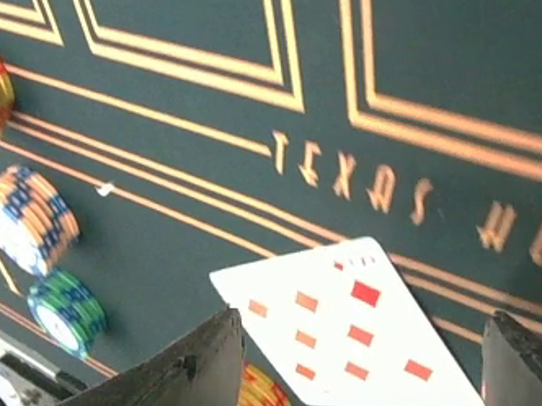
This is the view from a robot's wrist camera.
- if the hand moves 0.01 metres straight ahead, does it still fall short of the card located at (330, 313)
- Yes.
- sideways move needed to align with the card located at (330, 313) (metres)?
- 0.010 metres to the left.
